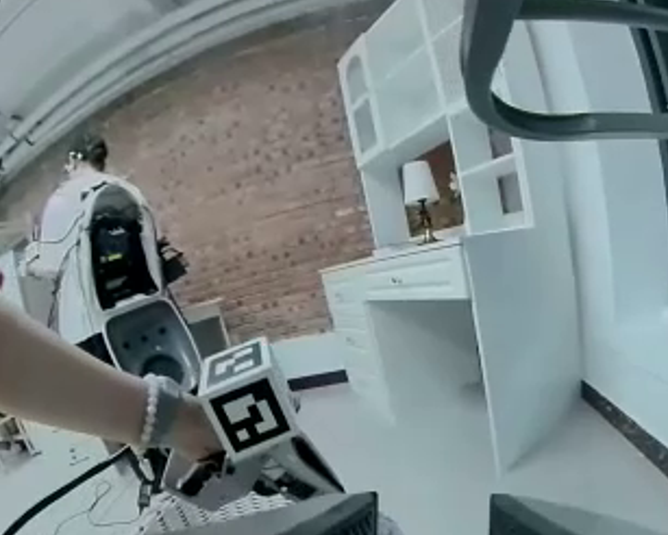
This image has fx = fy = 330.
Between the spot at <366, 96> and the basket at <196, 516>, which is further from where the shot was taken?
the spot at <366, 96>
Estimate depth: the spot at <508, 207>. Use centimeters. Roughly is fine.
124 cm
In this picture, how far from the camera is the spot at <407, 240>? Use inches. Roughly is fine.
74 in
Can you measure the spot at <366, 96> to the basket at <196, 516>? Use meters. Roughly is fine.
1.76 m
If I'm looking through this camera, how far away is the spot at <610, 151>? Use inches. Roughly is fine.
30 in
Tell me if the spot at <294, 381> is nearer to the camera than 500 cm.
yes
